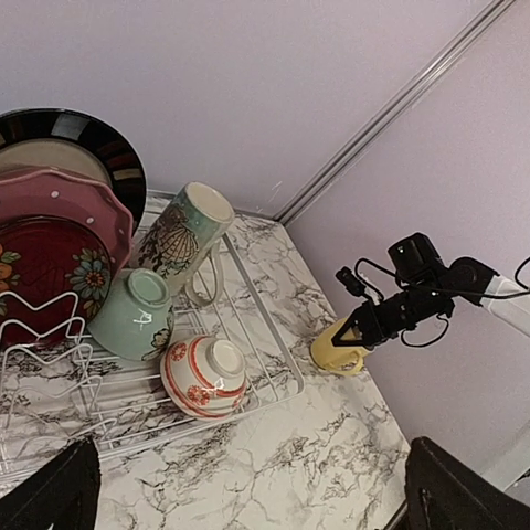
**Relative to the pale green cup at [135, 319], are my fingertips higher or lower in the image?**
lower

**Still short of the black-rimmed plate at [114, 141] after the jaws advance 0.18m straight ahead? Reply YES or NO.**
YES

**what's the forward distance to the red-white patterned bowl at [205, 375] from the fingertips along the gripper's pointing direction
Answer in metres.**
0.25

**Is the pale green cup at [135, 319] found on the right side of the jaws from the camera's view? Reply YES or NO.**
NO

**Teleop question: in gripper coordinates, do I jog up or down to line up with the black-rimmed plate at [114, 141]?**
up

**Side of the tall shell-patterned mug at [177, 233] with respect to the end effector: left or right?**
left

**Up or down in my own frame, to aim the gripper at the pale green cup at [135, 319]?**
down

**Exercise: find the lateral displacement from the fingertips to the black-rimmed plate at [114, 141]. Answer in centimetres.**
12 to the left

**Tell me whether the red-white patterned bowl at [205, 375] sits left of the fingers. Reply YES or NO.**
YES

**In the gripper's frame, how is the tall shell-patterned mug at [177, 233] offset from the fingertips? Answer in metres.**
0.09 to the left / 0.06 down / 0.36 forward

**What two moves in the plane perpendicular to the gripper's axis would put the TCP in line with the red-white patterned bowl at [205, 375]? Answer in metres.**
0.05 to the left / 0.18 down

